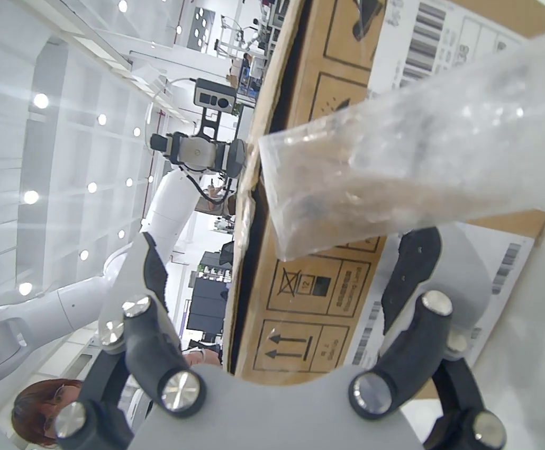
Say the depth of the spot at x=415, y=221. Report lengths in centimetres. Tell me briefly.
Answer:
From the viewpoint of this photo, the spot at x=415, y=221 is 8.3 centimetres away.
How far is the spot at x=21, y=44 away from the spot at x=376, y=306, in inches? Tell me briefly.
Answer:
Between the spot at x=21, y=44 and the spot at x=376, y=306, the distance is 221.9 inches.
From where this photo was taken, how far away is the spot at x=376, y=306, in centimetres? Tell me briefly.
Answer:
Along the camera's viewing axis, the spot at x=376, y=306 is 12.8 centimetres out.
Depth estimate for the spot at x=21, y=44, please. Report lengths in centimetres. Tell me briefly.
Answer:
Measured from the camera, the spot at x=21, y=44 is 342.5 centimetres away.
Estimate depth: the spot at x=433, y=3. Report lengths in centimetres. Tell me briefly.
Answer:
The distance from the camera to the spot at x=433, y=3 is 9.5 centimetres.
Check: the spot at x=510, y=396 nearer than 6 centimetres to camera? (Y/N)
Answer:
N
